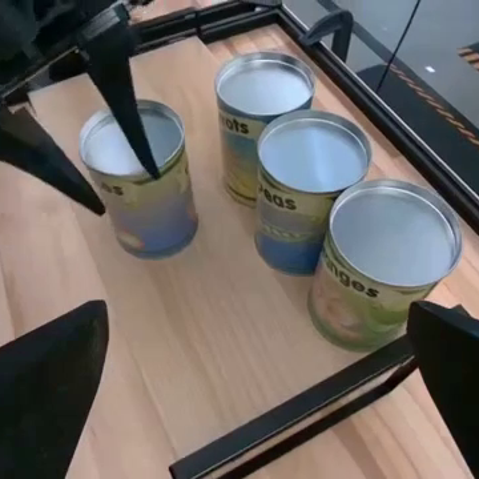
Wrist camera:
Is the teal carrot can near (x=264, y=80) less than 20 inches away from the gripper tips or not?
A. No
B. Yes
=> B
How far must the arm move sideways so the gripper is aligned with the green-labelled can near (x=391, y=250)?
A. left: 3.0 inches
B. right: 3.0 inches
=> B
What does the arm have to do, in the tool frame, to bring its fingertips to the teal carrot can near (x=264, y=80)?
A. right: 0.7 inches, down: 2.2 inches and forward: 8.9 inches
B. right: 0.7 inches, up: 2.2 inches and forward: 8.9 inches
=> B
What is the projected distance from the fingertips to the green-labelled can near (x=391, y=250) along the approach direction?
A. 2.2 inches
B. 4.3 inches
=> B
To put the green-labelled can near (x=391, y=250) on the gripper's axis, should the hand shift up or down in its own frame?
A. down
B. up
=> A
